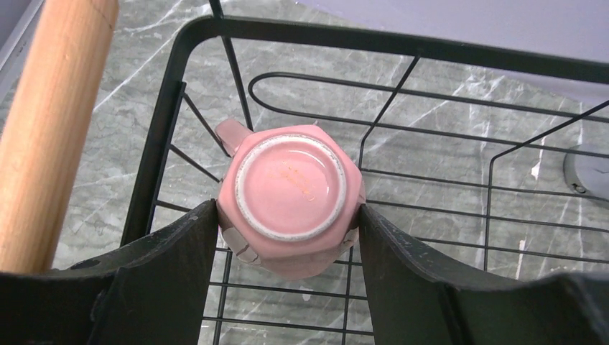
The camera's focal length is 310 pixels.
- Is the distance from the camera to the point at (461, 273) greater than the distance to the point at (108, 182)?
- no
- Work out whether the point at (286, 95) or the point at (156, 318) is the more distant one.
- the point at (286, 95)
- Less than 20 cm from the camera: is that where the point at (354, 130) is?
- no
- What depth does the camera see the point at (493, 267) at in cm?
- about 28.2 cm
